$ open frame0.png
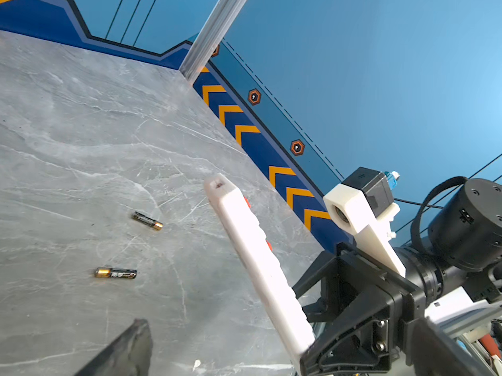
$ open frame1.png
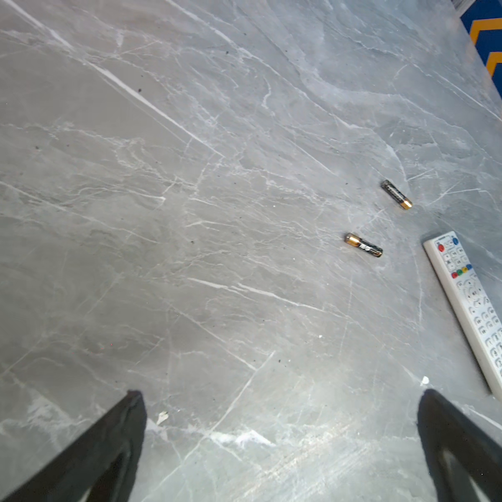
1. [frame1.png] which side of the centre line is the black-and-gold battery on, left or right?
right
